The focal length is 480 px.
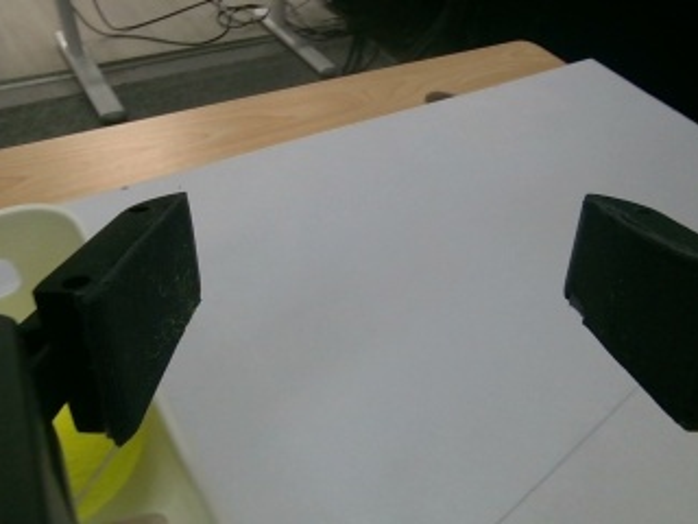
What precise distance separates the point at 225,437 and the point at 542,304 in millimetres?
222

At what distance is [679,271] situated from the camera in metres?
0.074

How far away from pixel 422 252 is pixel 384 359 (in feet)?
0.311

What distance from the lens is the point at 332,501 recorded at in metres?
0.220

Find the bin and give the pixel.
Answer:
[103, 463]

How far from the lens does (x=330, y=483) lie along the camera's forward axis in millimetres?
226

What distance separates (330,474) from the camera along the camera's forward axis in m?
0.228

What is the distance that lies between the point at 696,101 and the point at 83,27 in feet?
6.596

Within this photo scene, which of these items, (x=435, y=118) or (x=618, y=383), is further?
(x=435, y=118)

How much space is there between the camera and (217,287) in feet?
0.954

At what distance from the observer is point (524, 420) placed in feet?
0.869

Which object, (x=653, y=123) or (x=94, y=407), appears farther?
(x=653, y=123)

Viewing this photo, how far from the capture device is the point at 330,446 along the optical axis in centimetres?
23.7

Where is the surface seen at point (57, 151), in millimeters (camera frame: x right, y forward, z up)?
(-233, 378, 88)

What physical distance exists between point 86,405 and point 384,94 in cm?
49.4

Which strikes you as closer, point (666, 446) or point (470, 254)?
point (666, 446)

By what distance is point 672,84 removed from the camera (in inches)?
40.66

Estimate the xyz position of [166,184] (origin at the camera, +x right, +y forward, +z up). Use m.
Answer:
(-0.132, 0.343, 0.056)
